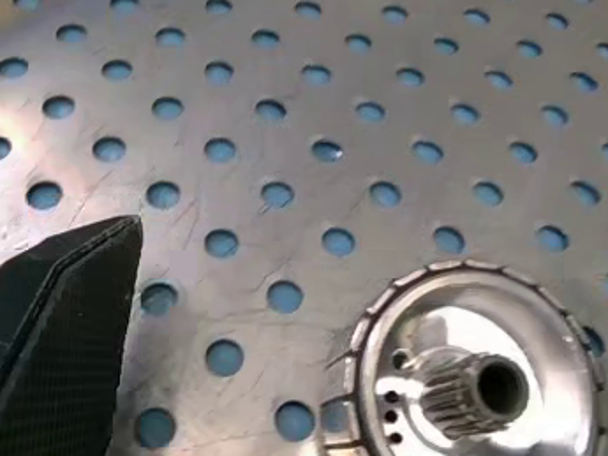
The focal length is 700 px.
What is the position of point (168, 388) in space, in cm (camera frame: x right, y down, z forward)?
(-2.2, 2.6, 11.5)

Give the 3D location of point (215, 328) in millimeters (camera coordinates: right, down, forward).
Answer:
(-15, 17, 122)

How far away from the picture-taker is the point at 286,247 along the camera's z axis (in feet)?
0.435

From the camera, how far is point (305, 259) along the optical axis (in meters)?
0.132

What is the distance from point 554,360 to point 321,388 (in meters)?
0.038

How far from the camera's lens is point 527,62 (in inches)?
6.77

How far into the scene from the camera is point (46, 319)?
0.071m

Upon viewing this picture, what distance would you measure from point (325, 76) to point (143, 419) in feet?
0.283

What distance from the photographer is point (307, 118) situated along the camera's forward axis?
0.492ft

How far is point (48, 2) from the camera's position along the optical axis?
0.156m

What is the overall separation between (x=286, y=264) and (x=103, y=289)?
0.048 m

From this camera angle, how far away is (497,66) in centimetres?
17.0

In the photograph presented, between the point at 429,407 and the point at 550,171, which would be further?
the point at 550,171

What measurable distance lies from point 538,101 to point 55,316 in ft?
0.426

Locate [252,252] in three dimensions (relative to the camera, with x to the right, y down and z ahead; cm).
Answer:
(-1.0, 0.4, 13.1)

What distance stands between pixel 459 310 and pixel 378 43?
0.083 metres

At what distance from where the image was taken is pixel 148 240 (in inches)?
5.06

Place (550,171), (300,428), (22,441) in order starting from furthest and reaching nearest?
(550,171)
(300,428)
(22,441)

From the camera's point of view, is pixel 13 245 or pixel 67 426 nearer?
pixel 67 426

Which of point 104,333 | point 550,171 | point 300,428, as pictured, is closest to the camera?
point 104,333

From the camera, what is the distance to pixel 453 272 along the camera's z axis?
107mm

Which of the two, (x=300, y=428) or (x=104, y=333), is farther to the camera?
(x=300, y=428)

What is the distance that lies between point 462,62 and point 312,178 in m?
0.055
